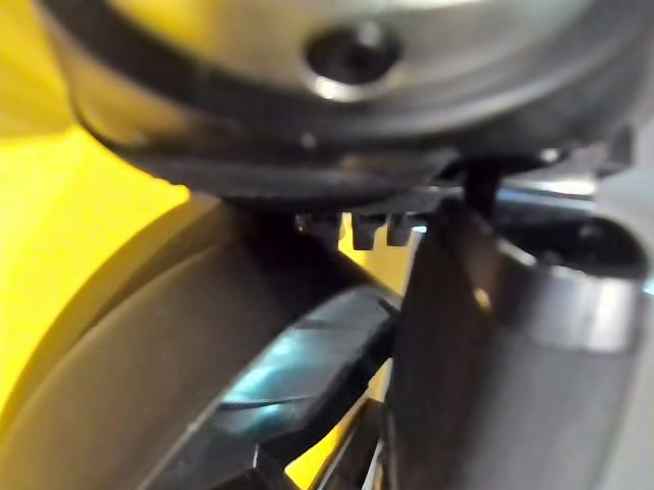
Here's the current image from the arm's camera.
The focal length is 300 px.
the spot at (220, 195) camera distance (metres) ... 0.067
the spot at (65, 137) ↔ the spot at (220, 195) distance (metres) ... 0.044
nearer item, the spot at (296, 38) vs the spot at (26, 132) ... spot at (296, 38)
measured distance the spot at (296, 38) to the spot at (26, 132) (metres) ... 0.070
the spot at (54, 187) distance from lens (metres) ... 0.075
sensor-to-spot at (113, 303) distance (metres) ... 0.077
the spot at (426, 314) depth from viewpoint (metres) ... 0.061
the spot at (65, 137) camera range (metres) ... 0.074
